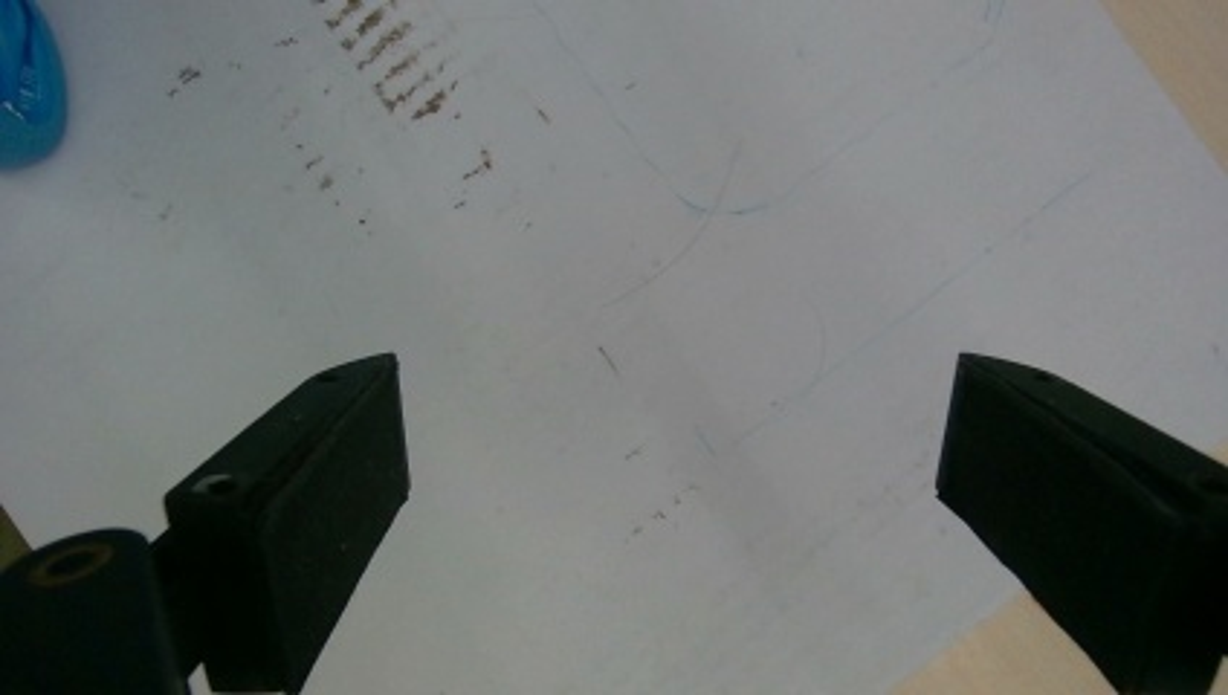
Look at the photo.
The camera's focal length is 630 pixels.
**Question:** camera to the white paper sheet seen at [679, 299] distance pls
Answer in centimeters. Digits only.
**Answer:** 26.5

